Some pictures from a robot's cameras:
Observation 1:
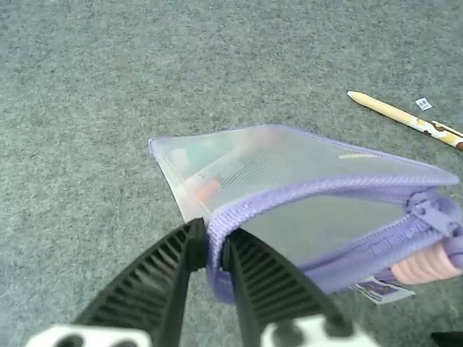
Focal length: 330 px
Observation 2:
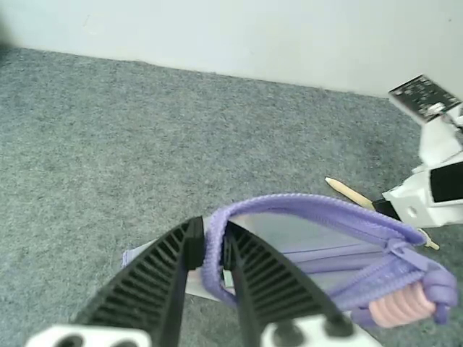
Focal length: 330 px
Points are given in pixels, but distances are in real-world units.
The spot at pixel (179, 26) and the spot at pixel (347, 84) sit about 23 cm from each other.
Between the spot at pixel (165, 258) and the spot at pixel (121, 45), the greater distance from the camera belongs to the spot at pixel (121, 45).
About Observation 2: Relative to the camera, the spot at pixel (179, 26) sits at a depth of 42 cm.
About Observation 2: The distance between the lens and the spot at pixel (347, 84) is 43 cm.
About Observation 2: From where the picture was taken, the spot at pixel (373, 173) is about 37 cm away.
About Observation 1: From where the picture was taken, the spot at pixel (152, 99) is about 30 cm away.
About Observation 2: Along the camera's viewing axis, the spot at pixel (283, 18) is 41 cm out.
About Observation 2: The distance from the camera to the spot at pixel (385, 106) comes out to 42 cm.
